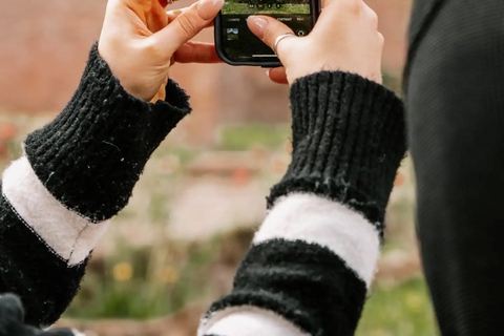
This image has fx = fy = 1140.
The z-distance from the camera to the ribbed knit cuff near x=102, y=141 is 76.5 centimeters.
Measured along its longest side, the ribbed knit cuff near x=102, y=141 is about 11.0 centimeters.
